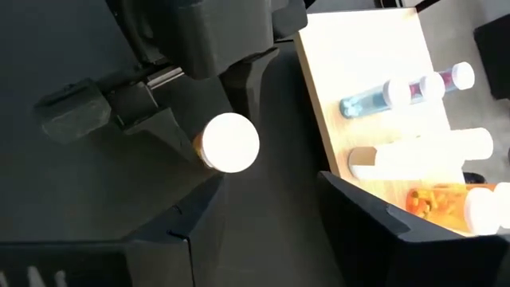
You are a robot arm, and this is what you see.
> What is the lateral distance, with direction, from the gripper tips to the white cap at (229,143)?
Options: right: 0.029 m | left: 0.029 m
left: 0.029 m
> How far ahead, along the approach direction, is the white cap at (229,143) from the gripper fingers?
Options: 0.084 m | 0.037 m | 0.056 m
0.084 m
